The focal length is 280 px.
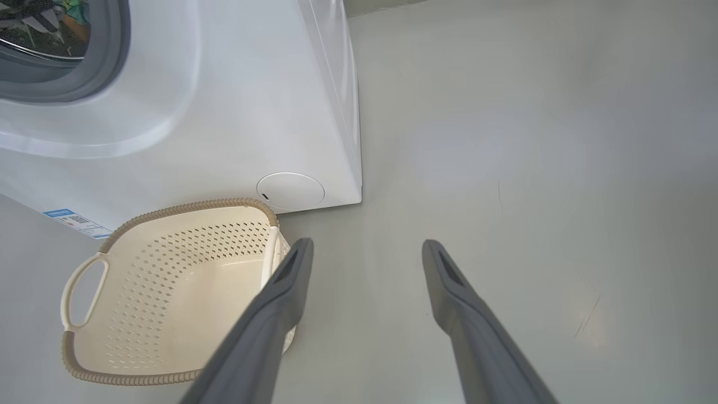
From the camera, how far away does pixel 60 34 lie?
314 millimetres

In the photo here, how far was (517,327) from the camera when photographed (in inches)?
13.03

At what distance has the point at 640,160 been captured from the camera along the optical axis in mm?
409

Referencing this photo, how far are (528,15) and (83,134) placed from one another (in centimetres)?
91.5

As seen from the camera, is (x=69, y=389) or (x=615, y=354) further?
(x=69, y=389)

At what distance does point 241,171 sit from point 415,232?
268mm

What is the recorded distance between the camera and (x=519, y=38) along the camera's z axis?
61.8cm

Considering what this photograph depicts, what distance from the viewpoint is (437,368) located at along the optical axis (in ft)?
1.071

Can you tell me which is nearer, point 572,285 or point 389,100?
point 572,285

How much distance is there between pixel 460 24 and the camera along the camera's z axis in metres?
0.690

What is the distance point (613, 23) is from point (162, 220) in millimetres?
980

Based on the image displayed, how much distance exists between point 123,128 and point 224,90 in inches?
6.24

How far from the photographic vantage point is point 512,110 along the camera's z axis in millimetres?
511

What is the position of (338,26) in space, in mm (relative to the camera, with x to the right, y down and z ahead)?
(-28, -254, 391)

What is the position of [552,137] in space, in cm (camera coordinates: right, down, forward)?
(33.3, -11.2, 46.4)

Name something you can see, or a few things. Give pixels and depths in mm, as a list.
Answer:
- blue label sticker [73,221]: 473 mm
- round cover [290,191]: 421 mm
- washing machine [253,111]: 297 mm
- basket [185,211]: 381 mm
- grey gasket [106,73]: 269 mm

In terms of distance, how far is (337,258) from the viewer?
1.400 feet
